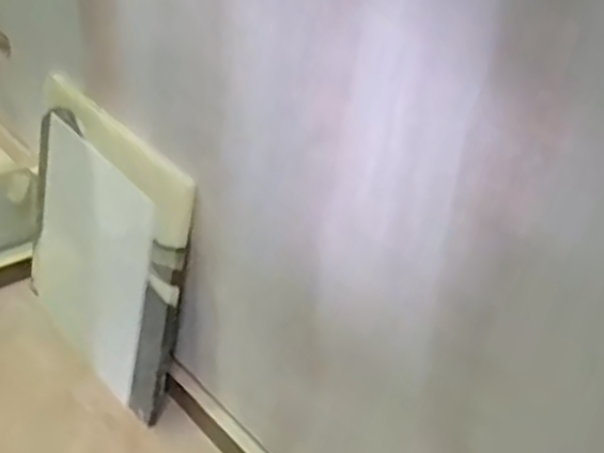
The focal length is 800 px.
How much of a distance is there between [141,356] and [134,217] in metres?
0.181

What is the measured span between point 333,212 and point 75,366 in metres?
0.547

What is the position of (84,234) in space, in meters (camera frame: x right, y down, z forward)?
(-0.291, 0.011, 1.063)

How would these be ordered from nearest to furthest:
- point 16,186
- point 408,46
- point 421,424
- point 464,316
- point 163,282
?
point 408,46, point 464,316, point 421,424, point 163,282, point 16,186

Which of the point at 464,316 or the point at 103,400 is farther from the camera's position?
the point at 103,400

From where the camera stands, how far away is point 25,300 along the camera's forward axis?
1196mm

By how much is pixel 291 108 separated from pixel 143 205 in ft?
1.040

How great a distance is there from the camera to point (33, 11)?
1.034 m

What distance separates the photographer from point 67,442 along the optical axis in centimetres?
97.8

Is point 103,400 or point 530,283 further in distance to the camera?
point 103,400

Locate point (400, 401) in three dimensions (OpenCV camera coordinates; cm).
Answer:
(8.8, 15.6, 71.1)

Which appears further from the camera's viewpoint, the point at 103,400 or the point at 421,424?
the point at 103,400

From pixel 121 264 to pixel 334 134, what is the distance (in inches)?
16.90

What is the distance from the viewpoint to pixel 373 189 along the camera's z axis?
0.668m

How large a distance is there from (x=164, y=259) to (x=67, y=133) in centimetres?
25.2

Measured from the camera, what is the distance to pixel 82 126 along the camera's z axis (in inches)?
40.31

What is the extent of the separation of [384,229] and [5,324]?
0.708 meters

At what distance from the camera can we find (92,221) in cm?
104.6

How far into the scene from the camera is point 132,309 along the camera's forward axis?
99.2 centimetres

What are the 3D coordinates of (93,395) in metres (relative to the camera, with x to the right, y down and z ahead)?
(-0.277, 0.225, 1.056)

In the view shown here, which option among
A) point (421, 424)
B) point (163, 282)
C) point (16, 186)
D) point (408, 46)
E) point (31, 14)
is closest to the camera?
point (408, 46)

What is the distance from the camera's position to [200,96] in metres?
0.805

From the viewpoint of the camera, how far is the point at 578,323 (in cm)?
55.9
